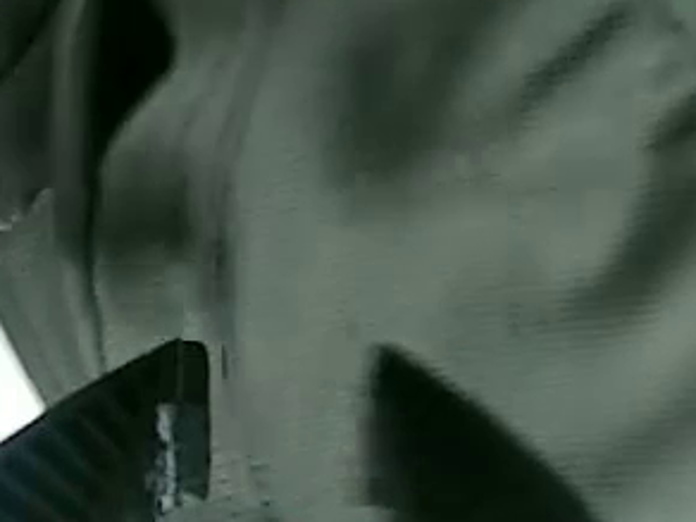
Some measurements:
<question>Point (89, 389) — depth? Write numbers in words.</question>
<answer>Twelve centimetres</answer>
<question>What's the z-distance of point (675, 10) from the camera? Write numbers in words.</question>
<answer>Fifteen centimetres</answer>
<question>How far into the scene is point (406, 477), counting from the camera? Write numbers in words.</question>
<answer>Eleven centimetres</answer>
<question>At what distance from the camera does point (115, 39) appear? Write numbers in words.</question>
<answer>Thirteen centimetres</answer>
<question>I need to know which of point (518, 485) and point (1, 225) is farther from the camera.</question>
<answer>Point (1, 225)</answer>
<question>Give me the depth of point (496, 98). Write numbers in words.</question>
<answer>Fourteen centimetres</answer>
